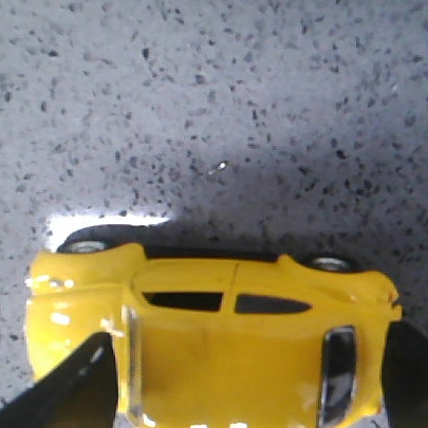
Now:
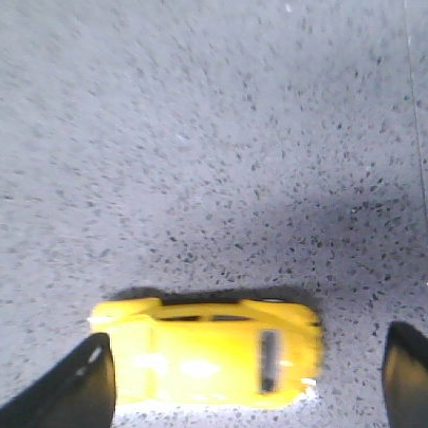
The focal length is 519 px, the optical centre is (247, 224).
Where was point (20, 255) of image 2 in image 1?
[74, 157]
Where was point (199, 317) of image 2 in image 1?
moved
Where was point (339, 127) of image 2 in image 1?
out of view
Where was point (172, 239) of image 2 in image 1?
[341, 153]
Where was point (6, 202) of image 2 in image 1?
[47, 60]
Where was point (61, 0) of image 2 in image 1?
out of view
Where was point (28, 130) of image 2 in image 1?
out of view
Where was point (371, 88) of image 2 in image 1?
out of view
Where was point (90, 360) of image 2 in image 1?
on the gripper
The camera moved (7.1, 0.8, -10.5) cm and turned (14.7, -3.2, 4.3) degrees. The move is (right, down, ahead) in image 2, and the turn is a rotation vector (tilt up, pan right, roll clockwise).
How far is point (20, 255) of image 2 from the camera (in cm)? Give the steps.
In image 1: (74, 157)
Lens distortion: small
With the camera's turn undone = (74, 157) rotated by (-14.7, 3.2, -4.3) degrees = (106, 303)
Disparity in x = 106 - 20 = 86 px
Pixels from centre = 106 - 247 = -141 px
Depth = (focal length × move right - pixels from centre × move ahead) / disparity = (519 × 7.1 - (-141) × (-10.5)) / 86 = (3684.9 - 1480.5) / 86 = 2204.4 / 86 = 25.6 cm
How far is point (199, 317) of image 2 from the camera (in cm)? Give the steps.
In image 1: it moved, so can't triangulate
Depth by eye ≈ 22.2 cm
